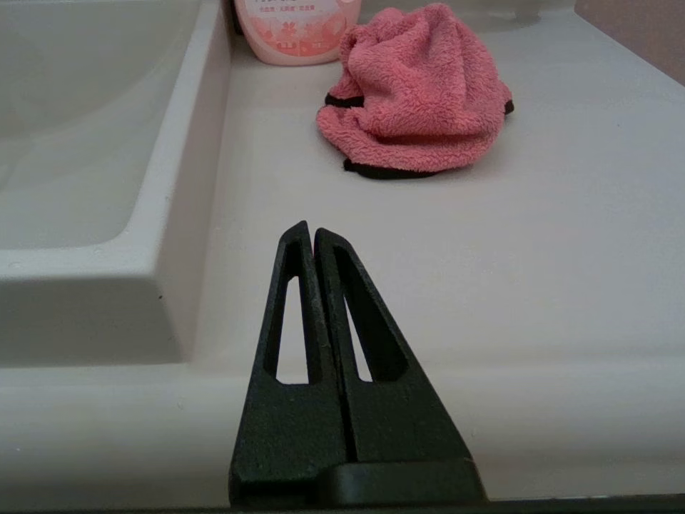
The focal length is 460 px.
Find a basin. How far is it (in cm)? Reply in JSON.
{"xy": [38, 143], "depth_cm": 42.1}
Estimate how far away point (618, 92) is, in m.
0.363
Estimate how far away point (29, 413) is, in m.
0.191
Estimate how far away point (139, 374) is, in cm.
20.2
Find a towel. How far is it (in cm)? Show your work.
Location: (417, 93)
Edges: (330, 144), (488, 51)
Size in the image = sqrt((488 - 330)**2 + (144 - 51)**2) = 183 px
Actual size ~ 12.2 cm
Distance from the camera = focal length * actual size / size in the image = 460 * 12.2 / 183 = 30.7 cm
